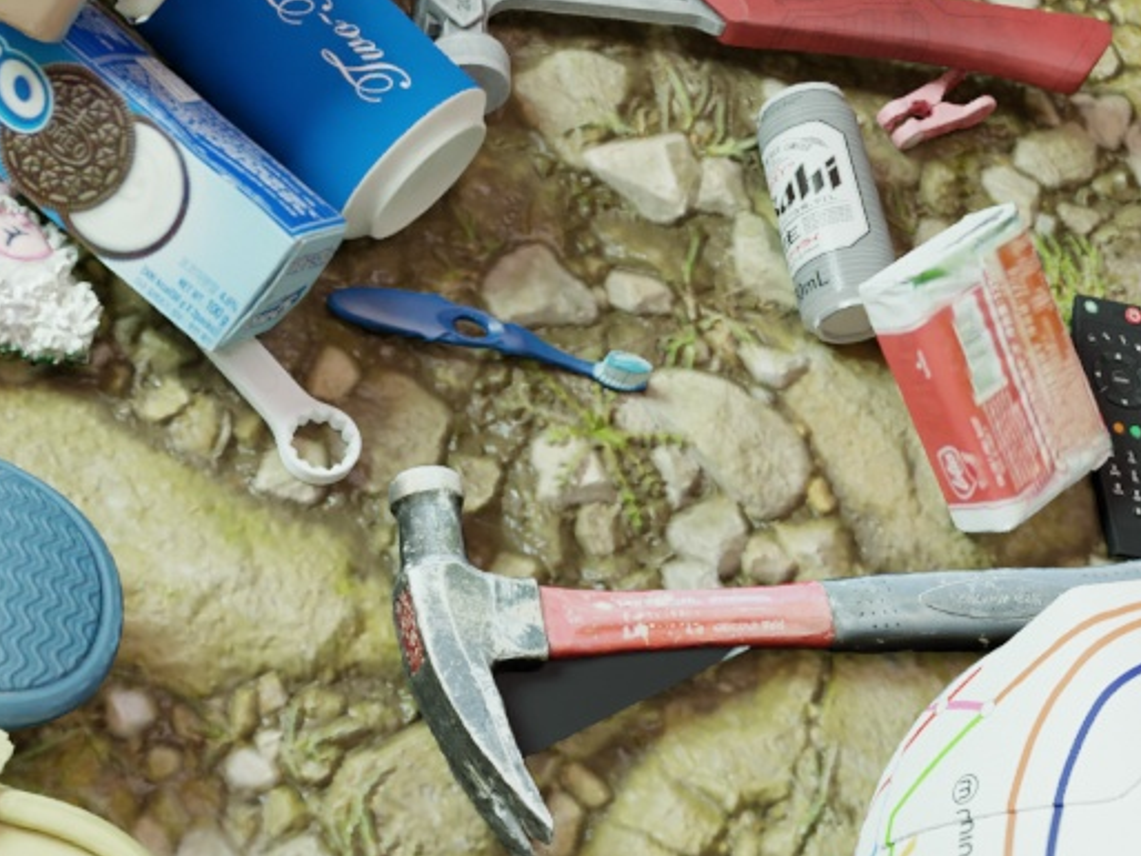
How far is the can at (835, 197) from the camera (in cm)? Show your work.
Opposite edges: (792, 84), (861, 342)
Actual span ~ 11.2 cm
Apparent span = sqrt((861 - 792)**2 + (342 - 84)**2) = 267 px
Focal length ~ 2040 px
Distance = focal length * actual span / apparent span = 2040 * 11.2 / 267 = 85.6 cm
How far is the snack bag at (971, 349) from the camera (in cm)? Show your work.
Opposite edges: (929, 238), (1041, 508)
Actual span ~ 11.8 cm
Apparent span = sqrt((1041 - 929)**2 + (508 - 238)**2) = 292 px
Distance = focal length * actual span / apparent span = 2040 * 11.8 / 292 = 82.4 cm
